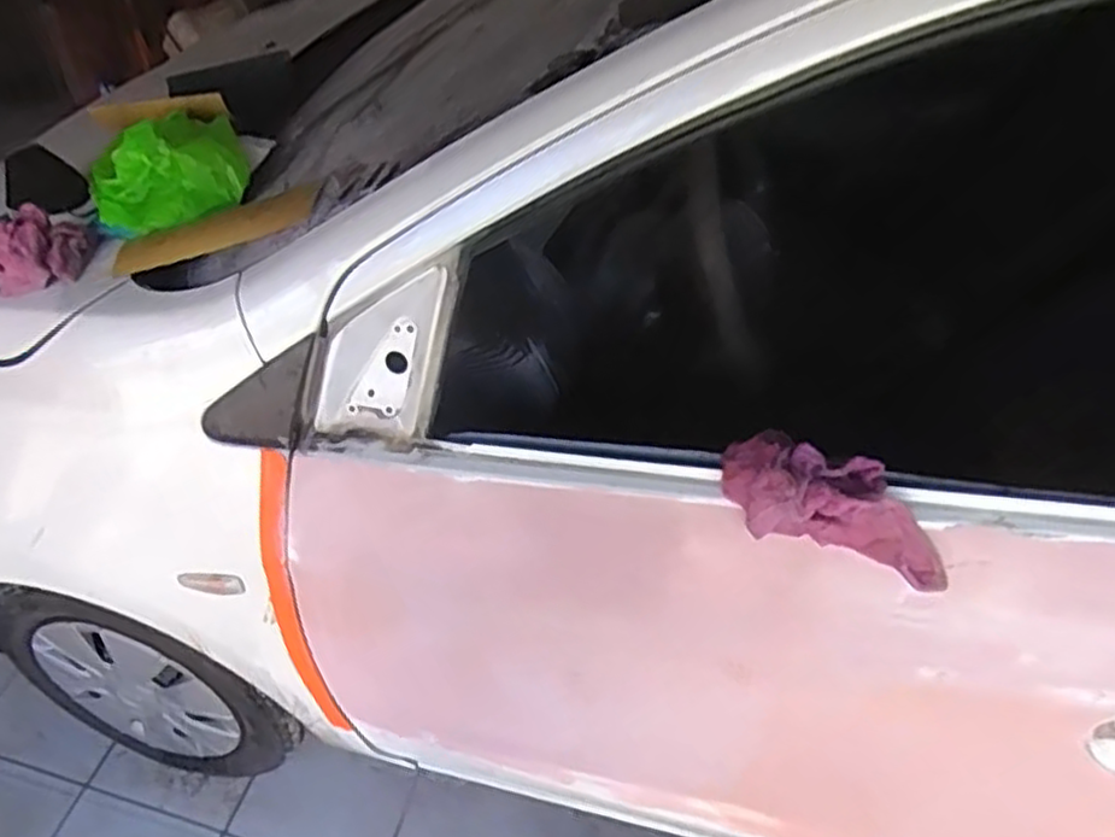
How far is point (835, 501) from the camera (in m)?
0.685
